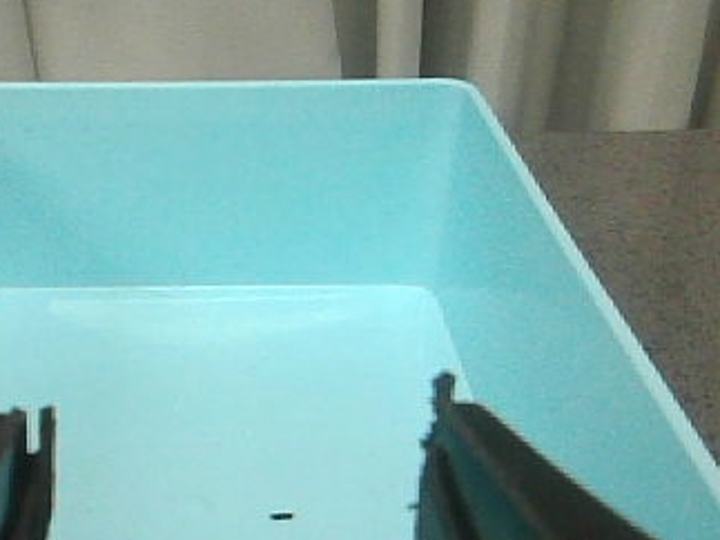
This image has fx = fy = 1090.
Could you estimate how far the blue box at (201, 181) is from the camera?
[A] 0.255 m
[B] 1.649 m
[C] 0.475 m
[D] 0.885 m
C

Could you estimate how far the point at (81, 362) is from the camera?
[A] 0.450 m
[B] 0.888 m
A

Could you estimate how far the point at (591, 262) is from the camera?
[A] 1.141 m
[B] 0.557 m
B

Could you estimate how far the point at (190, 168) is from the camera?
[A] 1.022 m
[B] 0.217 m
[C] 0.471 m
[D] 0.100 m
C

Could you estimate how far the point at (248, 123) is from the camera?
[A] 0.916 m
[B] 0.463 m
B

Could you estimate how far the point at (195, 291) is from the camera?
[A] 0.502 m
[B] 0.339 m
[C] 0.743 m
A

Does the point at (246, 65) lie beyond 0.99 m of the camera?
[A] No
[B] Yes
A

